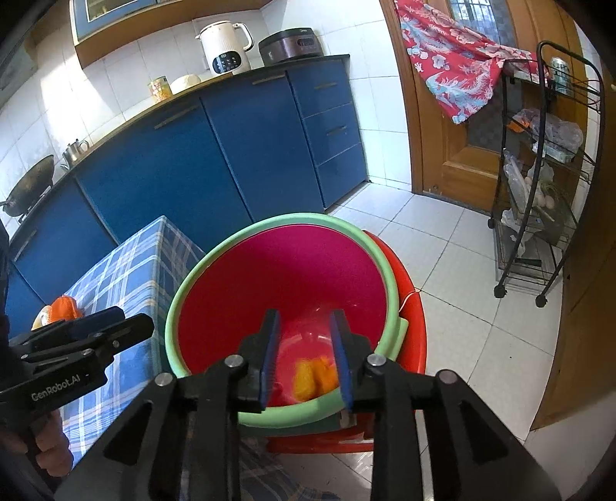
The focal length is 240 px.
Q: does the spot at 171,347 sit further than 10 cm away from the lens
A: Yes
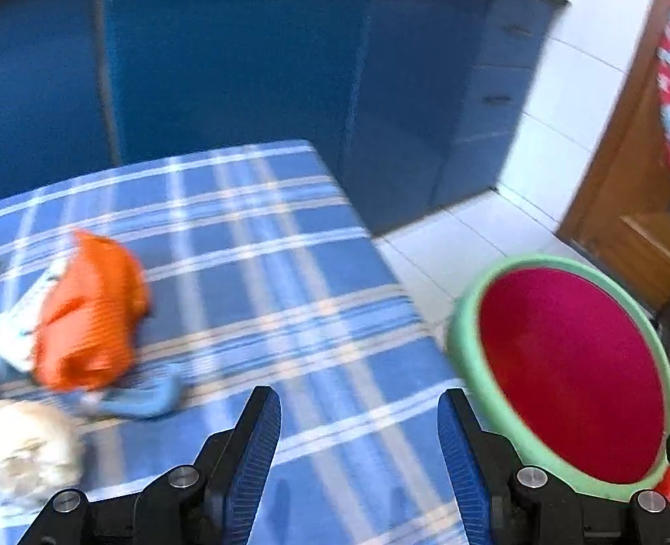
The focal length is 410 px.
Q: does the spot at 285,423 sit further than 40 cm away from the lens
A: No
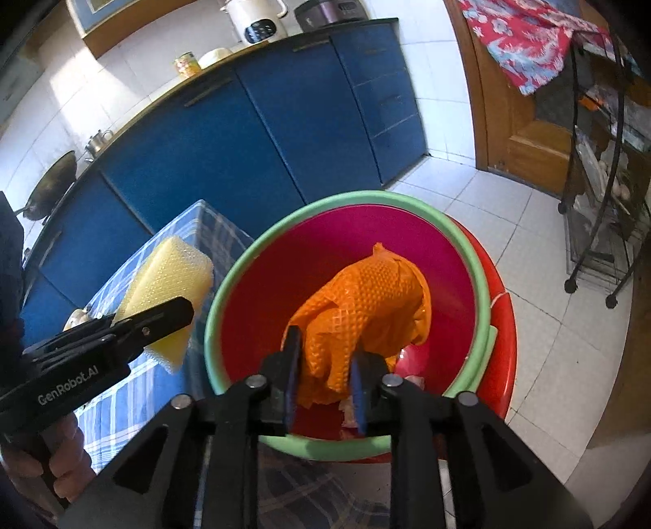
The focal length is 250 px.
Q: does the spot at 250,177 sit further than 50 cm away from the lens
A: Yes
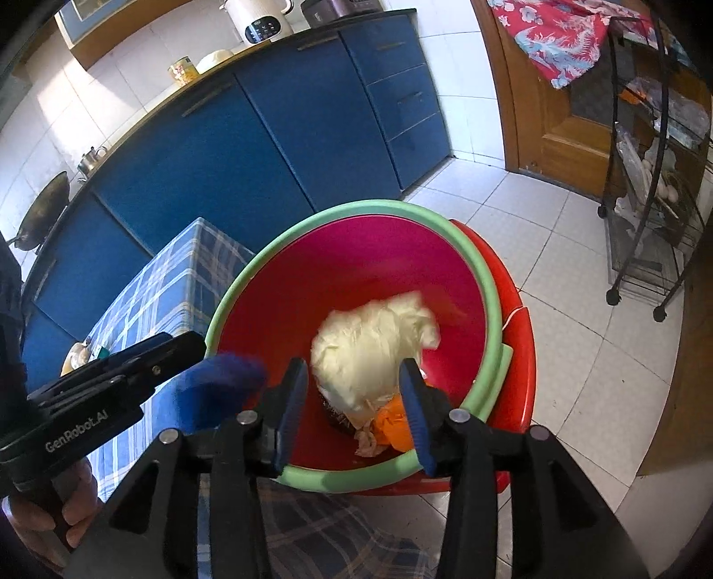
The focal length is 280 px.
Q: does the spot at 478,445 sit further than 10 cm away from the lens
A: No
